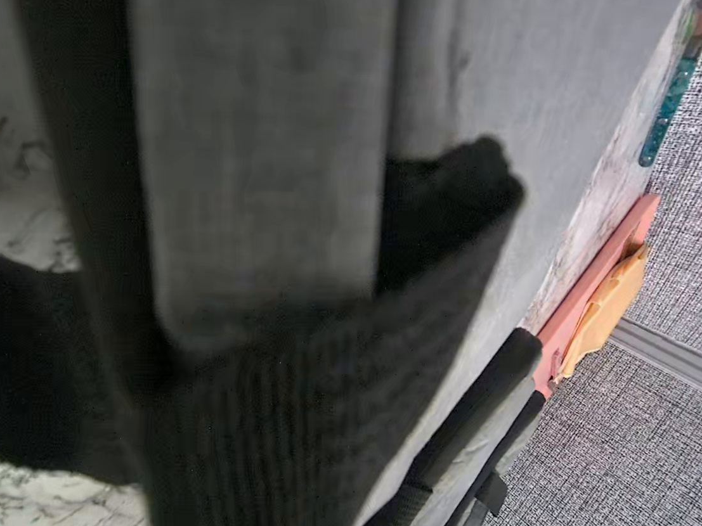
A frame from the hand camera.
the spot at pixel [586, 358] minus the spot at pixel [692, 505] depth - 5.6 in.
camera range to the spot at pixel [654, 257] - 29.3 in.
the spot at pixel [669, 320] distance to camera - 33.1 in.
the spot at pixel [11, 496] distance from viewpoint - 4.0 in.
